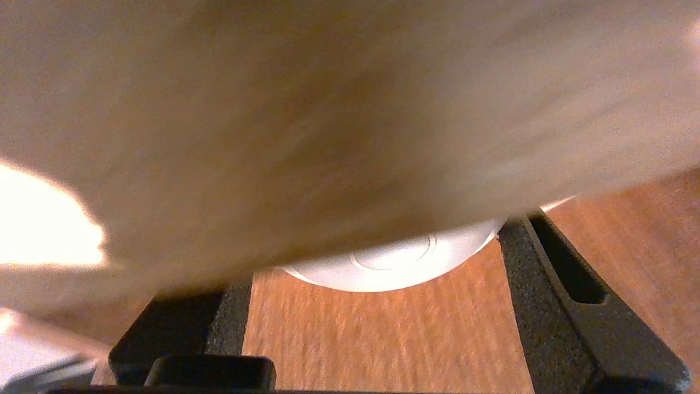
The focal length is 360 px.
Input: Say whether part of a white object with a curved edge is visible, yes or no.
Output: Yes, it is.
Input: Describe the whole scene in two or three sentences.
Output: A large, blurry brown shape very close to the camera covers the upper part of the view. Below it, part of a white rounded object, possibly a plate or bowl, rests on a brown wood-like surface. Dark gripper fingers reach in from the lower left and lower right, and there is a bright patch at the left edge.
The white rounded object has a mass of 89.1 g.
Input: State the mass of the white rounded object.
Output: 89.1 g
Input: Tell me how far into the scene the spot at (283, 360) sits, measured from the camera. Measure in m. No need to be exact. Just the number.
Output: 0.20
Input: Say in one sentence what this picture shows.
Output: It shows a wrist-camera view of a brown wood-like surface with a partly hidden white rounded object between dark gripper fingers, mostly blocked by a blurry brown shape up close.
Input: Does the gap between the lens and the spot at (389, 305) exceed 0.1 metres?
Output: Yep.
